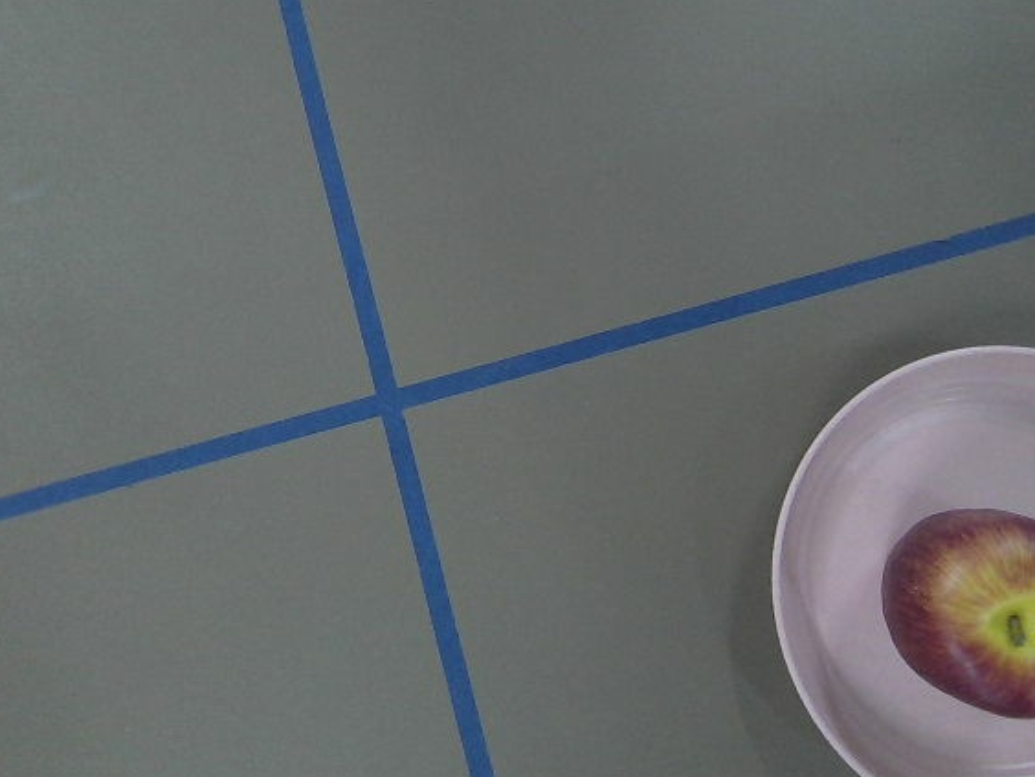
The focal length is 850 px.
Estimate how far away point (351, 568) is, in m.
0.389
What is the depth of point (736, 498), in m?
0.389
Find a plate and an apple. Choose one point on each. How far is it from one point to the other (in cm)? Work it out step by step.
Plate: at (1019, 430), depth ≈ 38.5 cm
Apple: at (999, 608), depth ≈ 32.4 cm
Offset in the image plane ≈ 7.4 cm
Depth offset = 38.5 - 32.4 = 6.1 cm
Distance = sqrt(offset in the image plane^2 + depth offset^2) = sqrt(7.4^2 + 6.1^2) = 9.6 cm
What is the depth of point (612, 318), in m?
0.400
